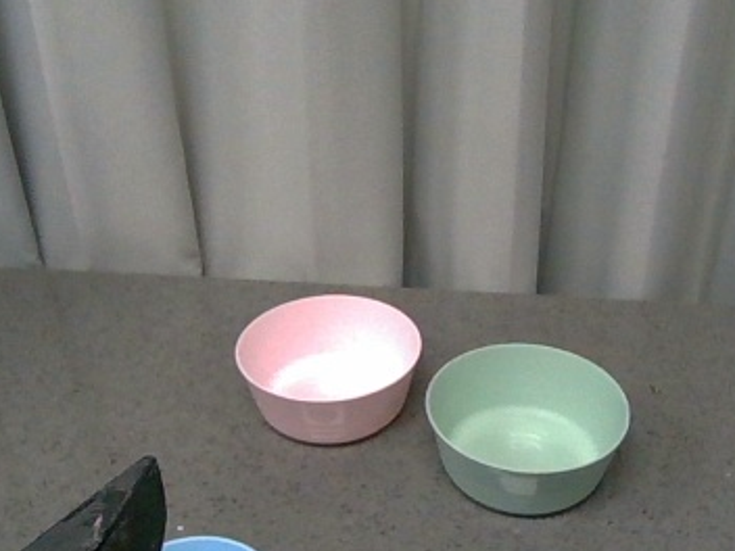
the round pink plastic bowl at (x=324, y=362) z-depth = 59 cm
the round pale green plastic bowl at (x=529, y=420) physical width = 11 cm
